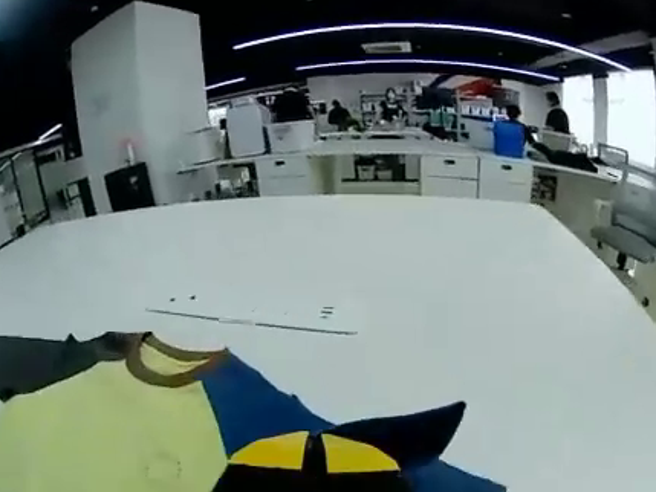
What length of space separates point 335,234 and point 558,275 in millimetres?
414

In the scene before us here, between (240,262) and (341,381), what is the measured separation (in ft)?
1.06

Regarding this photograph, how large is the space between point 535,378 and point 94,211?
3563 mm

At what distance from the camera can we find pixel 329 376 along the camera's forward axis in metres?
0.28

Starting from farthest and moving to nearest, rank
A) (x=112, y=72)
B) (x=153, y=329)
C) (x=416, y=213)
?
1. (x=112, y=72)
2. (x=416, y=213)
3. (x=153, y=329)

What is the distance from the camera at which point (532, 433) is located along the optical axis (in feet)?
0.63

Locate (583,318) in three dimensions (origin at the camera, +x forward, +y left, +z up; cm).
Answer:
(31.6, -33.4, -8.1)

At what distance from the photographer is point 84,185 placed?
257.9 centimetres

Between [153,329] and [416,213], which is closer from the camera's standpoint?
[153,329]

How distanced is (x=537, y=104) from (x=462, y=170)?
5.33 metres

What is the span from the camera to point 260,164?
221.3 cm

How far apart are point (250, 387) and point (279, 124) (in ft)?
7.07

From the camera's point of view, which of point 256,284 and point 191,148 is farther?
point 191,148

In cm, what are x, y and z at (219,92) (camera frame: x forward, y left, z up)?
(556.3, 204.2, 305.9)

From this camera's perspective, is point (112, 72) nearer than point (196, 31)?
Yes

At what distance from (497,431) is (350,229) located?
1.603 ft

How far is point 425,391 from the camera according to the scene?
253 millimetres

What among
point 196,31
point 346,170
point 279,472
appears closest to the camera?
point 279,472

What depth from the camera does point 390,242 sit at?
1.881 feet

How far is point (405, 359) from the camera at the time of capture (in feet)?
0.97

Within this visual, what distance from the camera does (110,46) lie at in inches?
77.98

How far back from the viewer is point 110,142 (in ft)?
7.58

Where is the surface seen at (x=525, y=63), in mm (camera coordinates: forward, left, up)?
(4855, -3964, 3786)
